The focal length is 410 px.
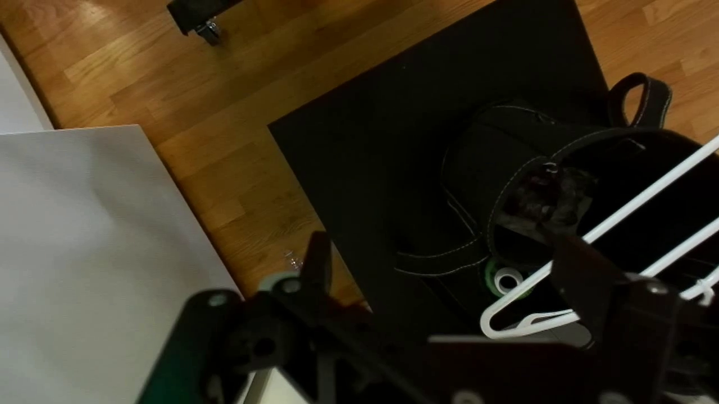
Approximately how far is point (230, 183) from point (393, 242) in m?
0.628

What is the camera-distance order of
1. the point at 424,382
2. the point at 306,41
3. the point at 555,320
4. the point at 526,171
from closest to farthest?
1. the point at 424,382
2. the point at 526,171
3. the point at 555,320
4. the point at 306,41

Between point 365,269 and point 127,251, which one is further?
point 127,251

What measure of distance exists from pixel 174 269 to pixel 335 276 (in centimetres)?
45.9

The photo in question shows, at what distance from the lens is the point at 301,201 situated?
3.945 ft

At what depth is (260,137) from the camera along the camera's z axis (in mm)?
1156

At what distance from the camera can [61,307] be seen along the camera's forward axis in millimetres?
645

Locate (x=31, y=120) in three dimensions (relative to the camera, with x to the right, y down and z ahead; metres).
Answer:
(-0.819, -0.205, 1.019)

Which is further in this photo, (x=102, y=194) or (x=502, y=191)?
(x=102, y=194)

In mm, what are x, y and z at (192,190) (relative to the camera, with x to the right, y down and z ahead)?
(-490, -38, 1191)

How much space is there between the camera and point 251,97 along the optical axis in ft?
3.703

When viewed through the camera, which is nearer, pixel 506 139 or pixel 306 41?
pixel 506 139

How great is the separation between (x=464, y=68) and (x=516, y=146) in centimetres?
29.1

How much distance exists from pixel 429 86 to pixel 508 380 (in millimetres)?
662

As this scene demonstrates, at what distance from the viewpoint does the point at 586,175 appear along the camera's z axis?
0.690 m

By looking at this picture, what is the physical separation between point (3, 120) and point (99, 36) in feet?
1.061

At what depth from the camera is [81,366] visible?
24.90 inches

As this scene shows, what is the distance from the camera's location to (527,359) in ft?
0.297

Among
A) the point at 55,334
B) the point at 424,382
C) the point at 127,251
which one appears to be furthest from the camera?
the point at 127,251

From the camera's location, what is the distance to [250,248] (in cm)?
123.3

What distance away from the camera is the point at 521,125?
1.605 ft

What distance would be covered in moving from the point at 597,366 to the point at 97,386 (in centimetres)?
76.9

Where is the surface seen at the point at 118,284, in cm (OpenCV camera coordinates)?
(-46.2, 15.3, 78.1)
